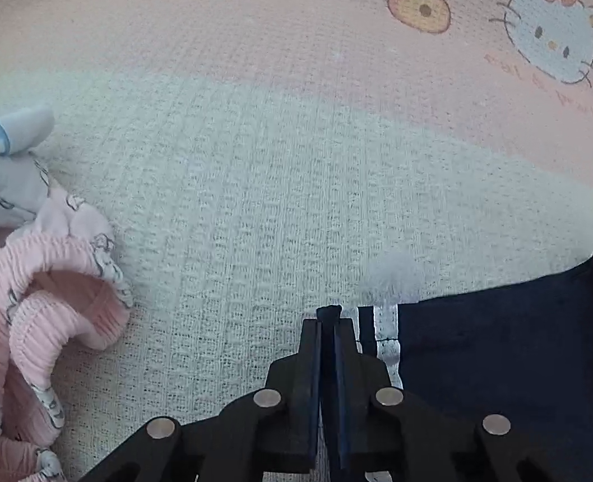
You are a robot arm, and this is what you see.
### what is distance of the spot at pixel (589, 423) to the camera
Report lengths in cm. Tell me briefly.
12.7cm or so.

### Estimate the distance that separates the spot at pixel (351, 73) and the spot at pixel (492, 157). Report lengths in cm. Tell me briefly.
roughly 11.3cm

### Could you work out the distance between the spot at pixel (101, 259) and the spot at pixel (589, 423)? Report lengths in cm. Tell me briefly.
Looks like 26.5cm.

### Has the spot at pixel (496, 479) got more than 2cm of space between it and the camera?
Yes.

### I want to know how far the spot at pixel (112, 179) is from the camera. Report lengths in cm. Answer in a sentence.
I'd say 14.3cm.

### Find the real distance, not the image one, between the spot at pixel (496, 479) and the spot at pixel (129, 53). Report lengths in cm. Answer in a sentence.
That's roughly 26.0cm.

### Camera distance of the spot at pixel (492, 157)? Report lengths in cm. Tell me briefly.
Somewhere near 20.5cm.

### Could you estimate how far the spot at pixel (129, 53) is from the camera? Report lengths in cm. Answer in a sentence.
The camera is 18.0cm from the spot at pixel (129, 53).

